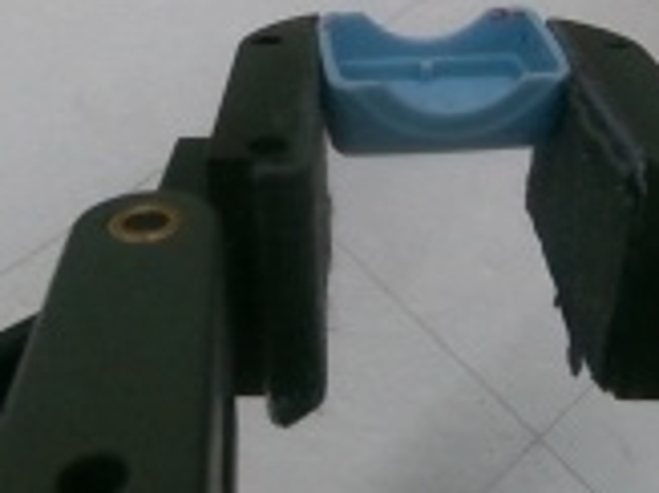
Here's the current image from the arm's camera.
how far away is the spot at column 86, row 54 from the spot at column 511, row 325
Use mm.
Roughly 116mm.
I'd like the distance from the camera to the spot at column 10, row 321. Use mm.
Roughly 171mm.
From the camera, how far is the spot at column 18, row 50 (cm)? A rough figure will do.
Roughly 21cm.
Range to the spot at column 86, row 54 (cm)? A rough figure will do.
Roughly 21cm.
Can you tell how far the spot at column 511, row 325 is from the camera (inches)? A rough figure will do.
Roughly 7in.
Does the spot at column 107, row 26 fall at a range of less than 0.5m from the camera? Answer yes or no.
Yes.
